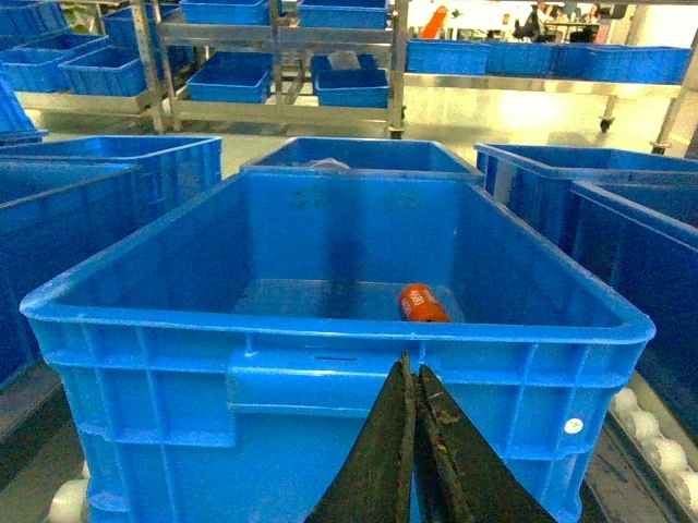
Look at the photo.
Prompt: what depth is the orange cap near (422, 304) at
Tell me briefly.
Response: The camera sees the orange cap near (422, 304) at a depth of 50.7 centimeters.

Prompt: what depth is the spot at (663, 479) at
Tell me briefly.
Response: The camera sees the spot at (663, 479) at a depth of 35.3 centimeters.

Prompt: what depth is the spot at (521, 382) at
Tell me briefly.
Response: The camera sees the spot at (521, 382) at a depth of 21.3 centimeters.

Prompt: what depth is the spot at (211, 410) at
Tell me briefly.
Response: The camera sees the spot at (211, 410) at a depth of 23.0 centimeters.

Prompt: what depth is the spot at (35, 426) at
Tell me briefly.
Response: The camera sees the spot at (35, 426) at a depth of 35.5 centimeters.

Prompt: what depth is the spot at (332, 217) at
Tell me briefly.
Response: The camera sees the spot at (332, 217) at a depth of 61.0 centimeters.

